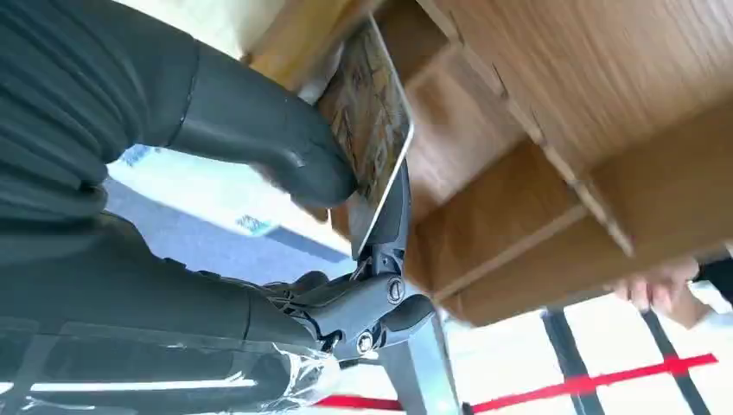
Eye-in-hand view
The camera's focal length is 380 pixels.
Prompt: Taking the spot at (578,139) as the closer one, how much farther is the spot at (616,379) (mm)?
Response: approx. 1074mm

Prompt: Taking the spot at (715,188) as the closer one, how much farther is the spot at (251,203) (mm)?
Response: approx. 102mm

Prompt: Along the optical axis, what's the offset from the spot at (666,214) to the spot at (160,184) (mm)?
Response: approx. 66mm

